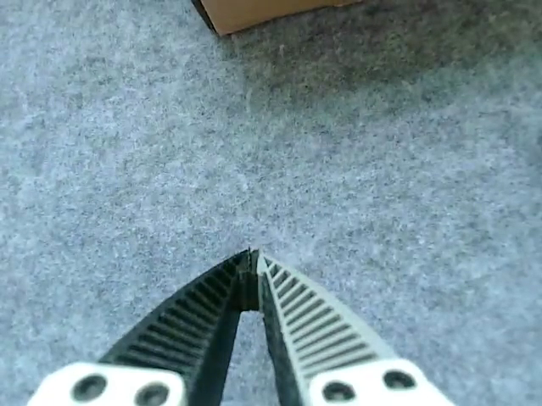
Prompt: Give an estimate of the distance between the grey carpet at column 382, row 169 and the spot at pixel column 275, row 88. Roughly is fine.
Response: 5 centimeters

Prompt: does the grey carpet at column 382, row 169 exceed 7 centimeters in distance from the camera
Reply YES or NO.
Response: YES

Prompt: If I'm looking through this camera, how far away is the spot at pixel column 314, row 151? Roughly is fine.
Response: 14 centimeters

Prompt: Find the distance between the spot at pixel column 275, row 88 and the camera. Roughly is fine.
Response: 15 centimeters

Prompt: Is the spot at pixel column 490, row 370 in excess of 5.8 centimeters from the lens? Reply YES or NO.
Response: YES

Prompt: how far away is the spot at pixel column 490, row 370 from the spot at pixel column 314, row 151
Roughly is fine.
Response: 10 centimeters

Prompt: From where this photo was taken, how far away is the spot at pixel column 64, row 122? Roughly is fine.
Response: 16 centimeters

